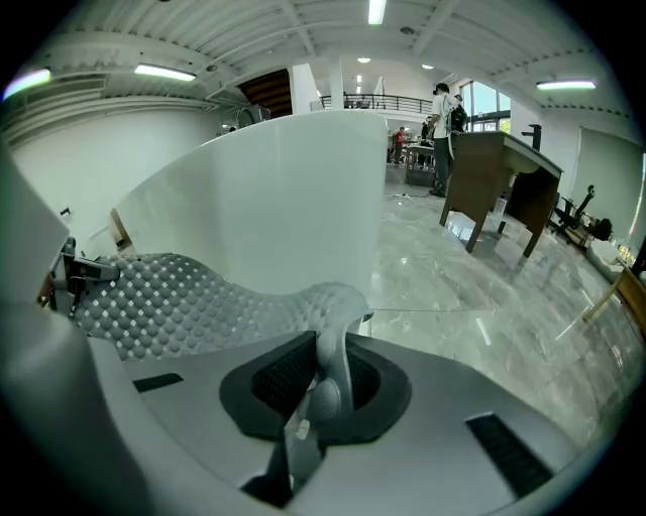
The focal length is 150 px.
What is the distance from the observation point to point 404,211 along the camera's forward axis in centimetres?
136.2

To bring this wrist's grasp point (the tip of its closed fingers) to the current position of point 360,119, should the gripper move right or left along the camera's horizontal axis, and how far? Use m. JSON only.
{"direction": "right", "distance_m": 0.071}

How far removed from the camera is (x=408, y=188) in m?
2.284

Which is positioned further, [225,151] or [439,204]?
[439,204]

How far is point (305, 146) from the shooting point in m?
0.224

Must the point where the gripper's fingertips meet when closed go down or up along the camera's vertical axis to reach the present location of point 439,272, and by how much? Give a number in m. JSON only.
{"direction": "down", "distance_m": 0.042}

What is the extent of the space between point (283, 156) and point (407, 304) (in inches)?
23.85

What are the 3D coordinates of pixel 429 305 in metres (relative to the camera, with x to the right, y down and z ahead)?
(0.419, 0.202, 0.494)

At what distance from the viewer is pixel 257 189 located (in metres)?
0.284

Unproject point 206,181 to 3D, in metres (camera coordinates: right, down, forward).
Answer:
(-0.267, -0.168, 0.288)

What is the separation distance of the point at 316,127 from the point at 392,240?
856 mm

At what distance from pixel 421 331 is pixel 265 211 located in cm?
58.3

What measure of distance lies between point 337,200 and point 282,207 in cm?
11.4

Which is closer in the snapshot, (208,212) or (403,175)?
(208,212)

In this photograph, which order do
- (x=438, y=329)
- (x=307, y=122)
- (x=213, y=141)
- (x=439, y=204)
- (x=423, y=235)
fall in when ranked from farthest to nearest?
(x=439, y=204), (x=423, y=235), (x=438, y=329), (x=213, y=141), (x=307, y=122)

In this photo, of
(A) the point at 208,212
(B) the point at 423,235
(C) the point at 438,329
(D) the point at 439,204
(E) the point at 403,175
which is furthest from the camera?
(E) the point at 403,175

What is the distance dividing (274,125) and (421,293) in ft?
2.337

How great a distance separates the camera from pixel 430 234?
94.9 cm

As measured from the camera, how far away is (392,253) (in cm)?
79.4

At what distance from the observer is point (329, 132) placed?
0.205 m

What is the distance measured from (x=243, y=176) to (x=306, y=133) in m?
0.151

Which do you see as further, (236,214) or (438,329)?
(438,329)

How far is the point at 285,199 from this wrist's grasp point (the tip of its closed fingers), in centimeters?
25.0

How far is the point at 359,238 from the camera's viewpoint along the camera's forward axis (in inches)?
12.70

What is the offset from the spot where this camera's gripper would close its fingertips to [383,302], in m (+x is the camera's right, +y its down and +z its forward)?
(0.244, 0.135, 0.430)

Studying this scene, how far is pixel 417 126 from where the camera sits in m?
4.104

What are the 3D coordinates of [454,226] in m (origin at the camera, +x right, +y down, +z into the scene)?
(1.163, -0.235, 1.054)
